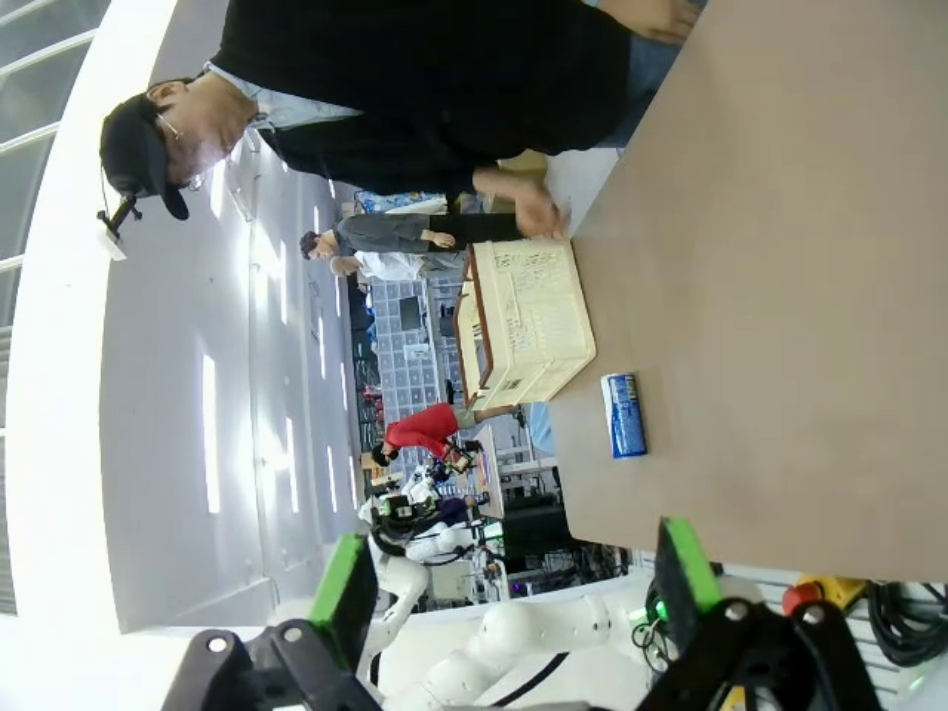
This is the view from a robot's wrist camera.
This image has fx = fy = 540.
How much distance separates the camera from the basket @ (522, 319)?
It's roughly 0.939m from the lens.

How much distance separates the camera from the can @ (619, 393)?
It's roughly 0.807m from the lens.

